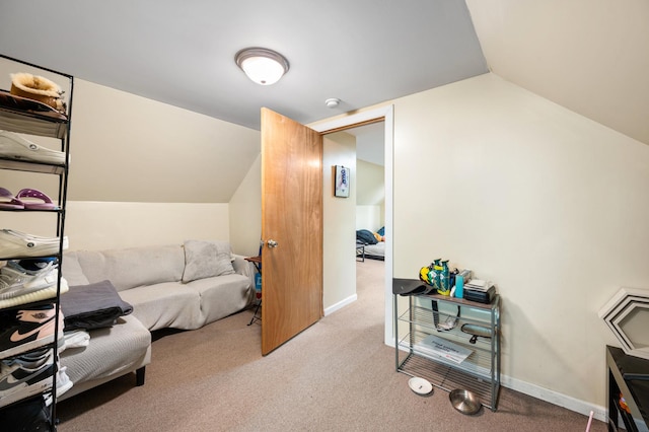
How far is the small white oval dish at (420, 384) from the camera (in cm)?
175.8
